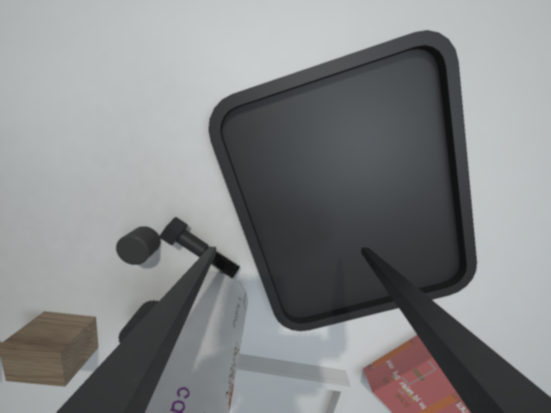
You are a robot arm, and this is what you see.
<question>If I'm looking through this camera, how far away is the bolt at column 195, row 245? Reply in plain English.</question>
<answer>From the viewpoint of this photo, the bolt at column 195, row 245 is 17.6 cm away.</answer>
<question>So how far away from us is the spot at pixel column 363, row 362 in this picture? Reply in plain English.</question>
<answer>From the lens, the spot at pixel column 363, row 362 is about 22.3 cm away.</answer>
<question>Compute the depth of the tray at column 352, row 179 in camera coordinates. Reply in plain English.</question>
<answer>The image puts the tray at column 352, row 179 at a depth of 17.5 cm.</answer>
